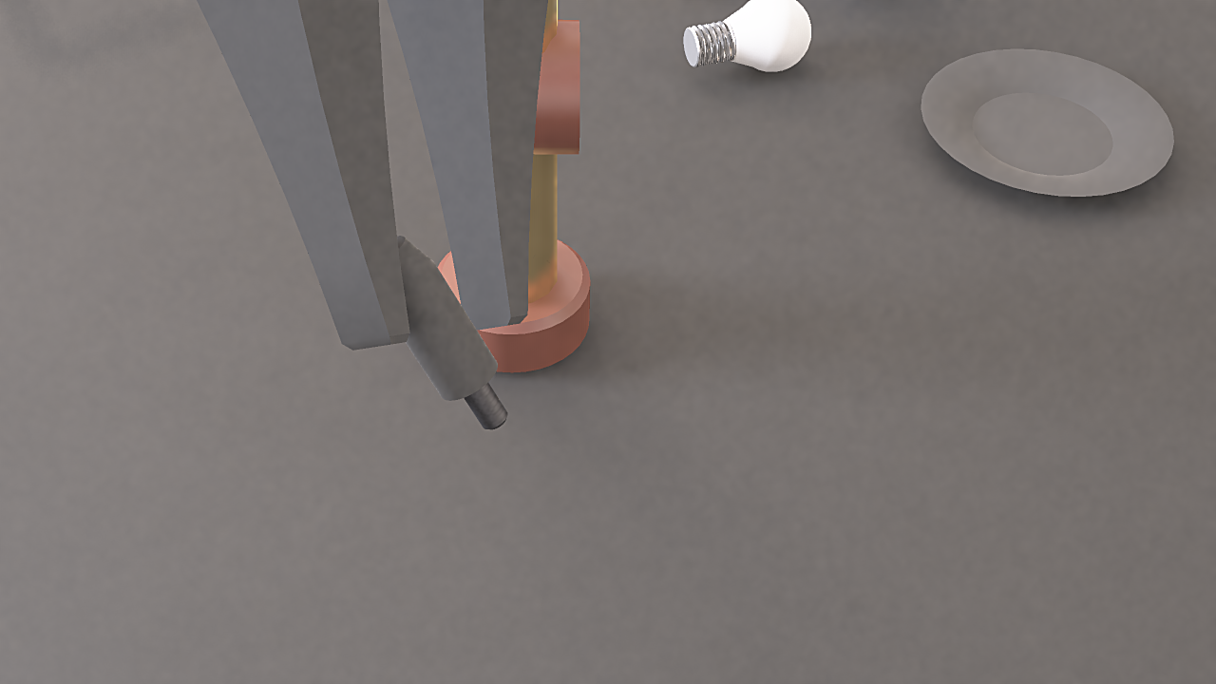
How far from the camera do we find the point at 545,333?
30.54 inches

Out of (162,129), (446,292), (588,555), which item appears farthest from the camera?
(162,129)

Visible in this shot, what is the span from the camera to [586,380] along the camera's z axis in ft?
2.596

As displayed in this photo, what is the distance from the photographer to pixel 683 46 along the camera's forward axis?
1015 millimetres

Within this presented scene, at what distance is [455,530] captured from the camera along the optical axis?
719mm

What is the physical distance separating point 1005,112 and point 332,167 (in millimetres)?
771

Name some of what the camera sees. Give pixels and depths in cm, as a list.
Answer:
- bulb (753, 37): 96.2 cm
- plug (447, 338): 27.8 cm

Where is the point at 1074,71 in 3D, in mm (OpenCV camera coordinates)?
(297, -172, 982)

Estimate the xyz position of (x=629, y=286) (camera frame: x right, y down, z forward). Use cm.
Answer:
(1.2, -3.0, 84.4)

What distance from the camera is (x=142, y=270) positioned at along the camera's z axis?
2.769 feet

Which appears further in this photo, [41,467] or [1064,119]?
[1064,119]

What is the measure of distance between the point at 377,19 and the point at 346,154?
0.025 meters

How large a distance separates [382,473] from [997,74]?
1.602 feet

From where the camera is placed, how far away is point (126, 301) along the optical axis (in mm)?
826

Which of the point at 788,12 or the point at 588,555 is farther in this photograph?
the point at 788,12

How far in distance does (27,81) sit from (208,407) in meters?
0.323

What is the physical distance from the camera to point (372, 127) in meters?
0.265

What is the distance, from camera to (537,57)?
0.301 meters
